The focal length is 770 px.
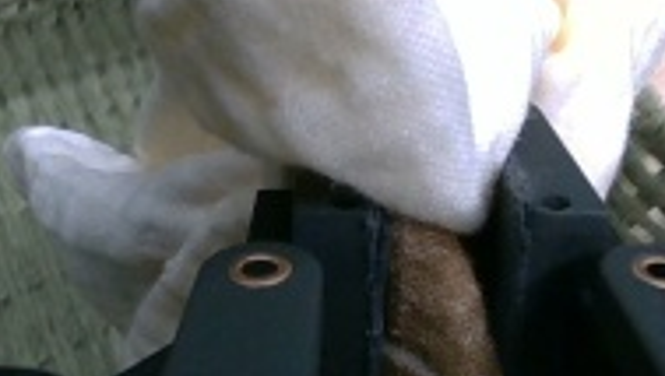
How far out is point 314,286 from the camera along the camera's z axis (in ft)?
0.236

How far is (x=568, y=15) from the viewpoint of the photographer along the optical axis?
11.5 cm

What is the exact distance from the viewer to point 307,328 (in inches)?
2.61

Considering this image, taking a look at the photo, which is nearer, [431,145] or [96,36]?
[431,145]

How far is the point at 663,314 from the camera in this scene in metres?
0.066

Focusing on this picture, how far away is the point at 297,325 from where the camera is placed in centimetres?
6.7

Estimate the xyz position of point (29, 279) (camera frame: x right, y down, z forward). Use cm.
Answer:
(-10.0, 3.0, 26.0)

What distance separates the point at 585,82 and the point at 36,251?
0.684ft

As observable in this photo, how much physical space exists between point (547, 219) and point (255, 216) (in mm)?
35

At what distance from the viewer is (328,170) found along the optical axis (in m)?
0.091

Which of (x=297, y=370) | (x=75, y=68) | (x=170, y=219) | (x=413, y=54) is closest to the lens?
(x=297, y=370)

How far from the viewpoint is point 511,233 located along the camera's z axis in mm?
83

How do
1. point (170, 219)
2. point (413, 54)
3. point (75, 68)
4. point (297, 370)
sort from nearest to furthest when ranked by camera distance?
point (297, 370)
point (413, 54)
point (170, 219)
point (75, 68)

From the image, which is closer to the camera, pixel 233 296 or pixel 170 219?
pixel 233 296

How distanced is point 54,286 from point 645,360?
231 mm

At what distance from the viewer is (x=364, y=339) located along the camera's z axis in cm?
8.4

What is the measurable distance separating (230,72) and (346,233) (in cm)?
2.4

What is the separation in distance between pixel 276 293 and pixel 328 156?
23 mm

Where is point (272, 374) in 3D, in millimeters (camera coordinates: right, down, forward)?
(-5, 14, 61)

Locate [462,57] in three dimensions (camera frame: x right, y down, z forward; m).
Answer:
(0.015, -0.015, 0.087)

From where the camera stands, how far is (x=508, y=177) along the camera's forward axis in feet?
0.283

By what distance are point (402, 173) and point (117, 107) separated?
236 millimetres
